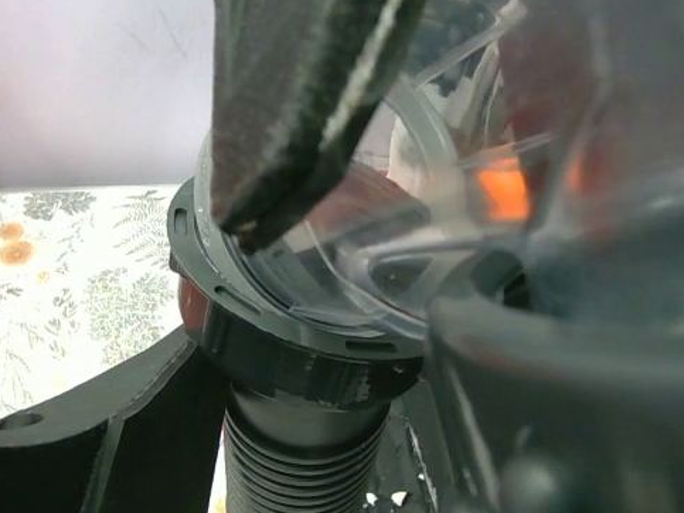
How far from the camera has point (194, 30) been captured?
0.669 metres

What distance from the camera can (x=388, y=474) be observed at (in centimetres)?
54.6

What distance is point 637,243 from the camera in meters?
0.073

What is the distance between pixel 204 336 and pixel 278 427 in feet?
0.091

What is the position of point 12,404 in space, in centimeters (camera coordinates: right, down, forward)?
(-32.1, 14.4, 53.3)

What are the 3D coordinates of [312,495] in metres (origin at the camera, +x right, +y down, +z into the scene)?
(-0.007, 0.056, 0.130)

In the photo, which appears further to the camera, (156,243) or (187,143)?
(187,143)

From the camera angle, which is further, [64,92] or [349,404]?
[64,92]

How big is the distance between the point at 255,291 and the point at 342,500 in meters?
0.065

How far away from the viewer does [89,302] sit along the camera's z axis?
627 millimetres

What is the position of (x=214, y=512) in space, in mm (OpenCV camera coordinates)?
(-114, 229, 496)

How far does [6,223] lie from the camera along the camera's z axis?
2.257 ft

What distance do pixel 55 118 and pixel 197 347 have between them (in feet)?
2.347

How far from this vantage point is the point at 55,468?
0.056 meters

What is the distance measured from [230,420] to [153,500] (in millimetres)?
41

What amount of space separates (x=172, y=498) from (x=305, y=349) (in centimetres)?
3.5

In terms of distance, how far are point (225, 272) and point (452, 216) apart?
42 mm

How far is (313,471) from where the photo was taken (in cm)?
12.5

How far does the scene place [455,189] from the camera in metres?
0.091

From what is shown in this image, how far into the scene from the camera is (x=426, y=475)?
1.801 feet

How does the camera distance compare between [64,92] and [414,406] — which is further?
[64,92]

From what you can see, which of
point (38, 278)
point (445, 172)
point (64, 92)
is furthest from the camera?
point (64, 92)

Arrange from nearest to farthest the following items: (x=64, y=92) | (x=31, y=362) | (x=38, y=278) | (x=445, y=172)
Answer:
(x=445, y=172) < (x=31, y=362) < (x=38, y=278) < (x=64, y=92)
